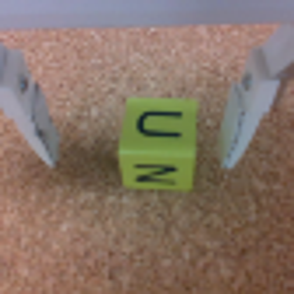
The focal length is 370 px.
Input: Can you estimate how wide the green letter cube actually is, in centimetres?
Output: 3.3
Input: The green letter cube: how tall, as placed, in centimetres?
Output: 3.5
